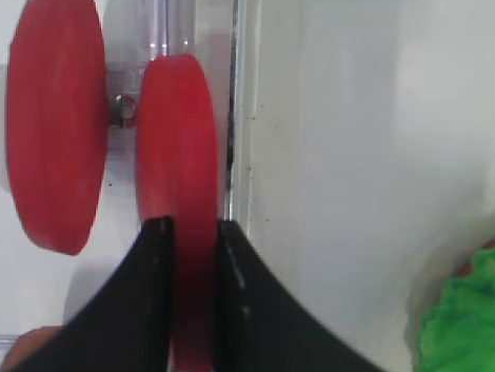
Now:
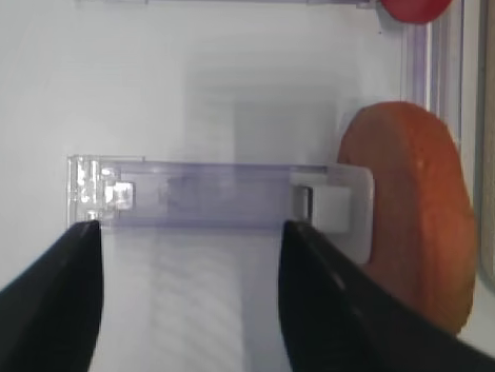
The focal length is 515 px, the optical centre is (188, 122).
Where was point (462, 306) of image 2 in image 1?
out of view
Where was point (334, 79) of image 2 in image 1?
hidden
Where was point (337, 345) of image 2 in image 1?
on the gripper
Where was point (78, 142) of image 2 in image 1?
out of view
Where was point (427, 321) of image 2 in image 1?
on the gripper
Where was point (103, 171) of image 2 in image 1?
out of view
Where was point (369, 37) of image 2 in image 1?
hidden
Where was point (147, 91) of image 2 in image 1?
out of view
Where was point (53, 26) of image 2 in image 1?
out of view
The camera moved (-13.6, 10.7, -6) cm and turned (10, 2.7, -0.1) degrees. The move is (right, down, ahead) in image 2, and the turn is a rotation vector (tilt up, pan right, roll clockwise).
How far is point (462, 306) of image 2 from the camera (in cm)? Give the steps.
Same point in image 1: out of view, so can't triangulate
Depth by eye ≈ 16.1 cm
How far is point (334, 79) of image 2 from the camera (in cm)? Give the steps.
Same point in image 1: hidden, so can't triangulate
Depth by eye ≈ 25.6 cm
